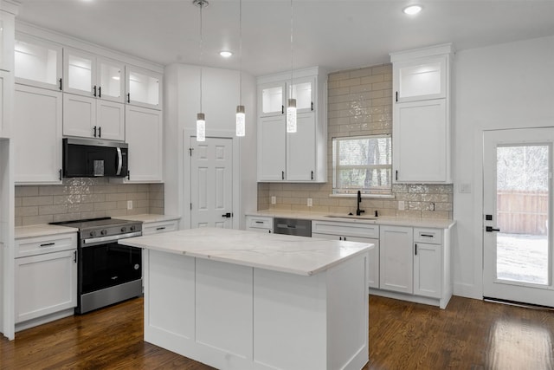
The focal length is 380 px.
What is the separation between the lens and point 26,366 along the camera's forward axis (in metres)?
2.86

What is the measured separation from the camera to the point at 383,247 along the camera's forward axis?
14.5 feet

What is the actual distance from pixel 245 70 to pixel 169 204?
7.05 feet

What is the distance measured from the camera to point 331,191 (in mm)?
5438

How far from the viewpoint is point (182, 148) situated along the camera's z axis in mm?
4992

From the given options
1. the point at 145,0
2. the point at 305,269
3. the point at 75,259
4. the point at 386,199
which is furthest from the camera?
the point at 386,199

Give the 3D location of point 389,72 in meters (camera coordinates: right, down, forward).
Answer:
(1.49, -1.48, 4.96)

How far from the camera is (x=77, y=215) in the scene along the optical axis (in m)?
4.46

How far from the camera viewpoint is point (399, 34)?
13.1 ft

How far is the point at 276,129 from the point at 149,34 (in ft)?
7.09

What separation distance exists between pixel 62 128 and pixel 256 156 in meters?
2.59

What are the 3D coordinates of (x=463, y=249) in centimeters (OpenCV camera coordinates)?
(224, 78, 453)

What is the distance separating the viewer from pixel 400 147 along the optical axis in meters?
4.59

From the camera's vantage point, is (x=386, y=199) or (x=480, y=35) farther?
(x=386, y=199)

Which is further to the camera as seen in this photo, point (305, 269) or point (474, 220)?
point (474, 220)

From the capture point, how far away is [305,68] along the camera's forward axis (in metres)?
5.21

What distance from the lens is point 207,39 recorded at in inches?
164

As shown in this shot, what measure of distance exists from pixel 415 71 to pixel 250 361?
376 cm

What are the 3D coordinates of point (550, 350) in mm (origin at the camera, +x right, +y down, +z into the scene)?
(2270, 1370, 3119)

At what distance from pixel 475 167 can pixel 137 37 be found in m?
4.13

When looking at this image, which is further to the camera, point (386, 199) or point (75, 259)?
point (386, 199)

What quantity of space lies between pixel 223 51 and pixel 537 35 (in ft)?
11.3

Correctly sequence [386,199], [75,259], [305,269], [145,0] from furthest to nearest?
[386,199] > [75,259] > [145,0] > [305,269]
